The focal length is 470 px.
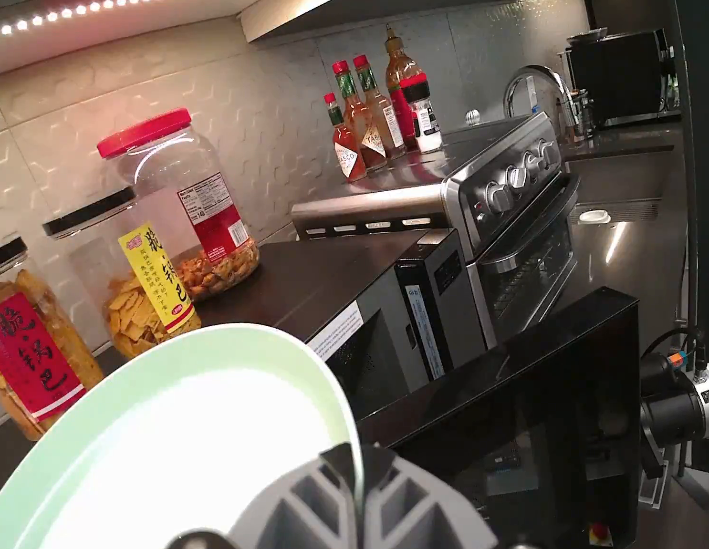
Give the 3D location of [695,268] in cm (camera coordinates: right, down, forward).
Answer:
(75.6, -2.7, 95.9)

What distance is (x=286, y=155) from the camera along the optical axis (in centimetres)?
87.9

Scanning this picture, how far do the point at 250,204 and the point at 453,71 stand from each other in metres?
0.86

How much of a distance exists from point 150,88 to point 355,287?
0.46m

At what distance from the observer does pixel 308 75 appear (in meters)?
0.93

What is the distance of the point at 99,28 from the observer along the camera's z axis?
0.53 meters

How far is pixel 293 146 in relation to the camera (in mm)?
891

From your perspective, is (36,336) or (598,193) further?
(598,193)

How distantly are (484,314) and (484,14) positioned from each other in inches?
53.43

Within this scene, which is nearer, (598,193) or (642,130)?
(598,193)

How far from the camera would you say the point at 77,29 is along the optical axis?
49.3 cm

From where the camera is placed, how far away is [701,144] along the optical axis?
0.86 m

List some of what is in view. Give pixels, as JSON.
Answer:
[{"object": "plate", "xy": [125, 489]}]

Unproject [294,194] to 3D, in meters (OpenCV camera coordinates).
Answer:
(-0.113, -0.154, 0.892)

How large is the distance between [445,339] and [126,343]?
352 millimetres

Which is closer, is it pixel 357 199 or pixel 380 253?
pixel 380 253

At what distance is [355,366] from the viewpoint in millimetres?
556

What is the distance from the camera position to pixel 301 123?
2.976 ft
